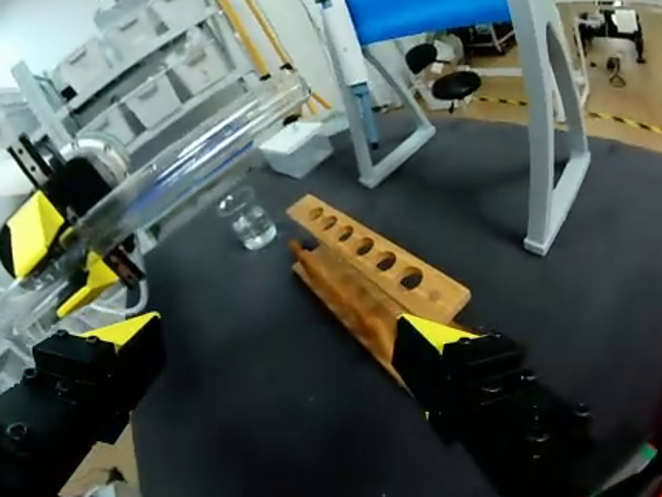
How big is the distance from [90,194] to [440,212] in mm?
366

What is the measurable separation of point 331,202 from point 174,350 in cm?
33.1

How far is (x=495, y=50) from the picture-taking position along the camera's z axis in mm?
2566

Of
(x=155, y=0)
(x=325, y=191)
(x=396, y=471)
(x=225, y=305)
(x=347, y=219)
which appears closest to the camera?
(x=396, y=471)

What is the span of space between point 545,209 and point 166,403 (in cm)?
46.1

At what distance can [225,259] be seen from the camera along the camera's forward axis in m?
0.533

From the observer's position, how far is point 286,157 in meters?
0.604

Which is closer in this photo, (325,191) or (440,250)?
(440,250)

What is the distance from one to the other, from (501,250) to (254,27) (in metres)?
2.435

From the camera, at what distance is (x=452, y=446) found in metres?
0.201

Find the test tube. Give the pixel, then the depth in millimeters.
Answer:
(183, 174), 123 millimeters

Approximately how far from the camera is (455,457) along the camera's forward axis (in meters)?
0.193

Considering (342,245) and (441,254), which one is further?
(441,254)

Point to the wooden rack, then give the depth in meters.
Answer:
(375, 262), 0.261 meters

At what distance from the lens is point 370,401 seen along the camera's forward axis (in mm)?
259

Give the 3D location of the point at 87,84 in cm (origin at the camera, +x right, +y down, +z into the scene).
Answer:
(-129.5, -85.6, 122.5)

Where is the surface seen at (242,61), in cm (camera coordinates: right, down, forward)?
(-58.9, -129.1, 193.2)

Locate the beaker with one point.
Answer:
[248, 220]

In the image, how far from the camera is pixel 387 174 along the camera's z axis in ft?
1.634

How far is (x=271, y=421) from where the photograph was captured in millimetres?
279
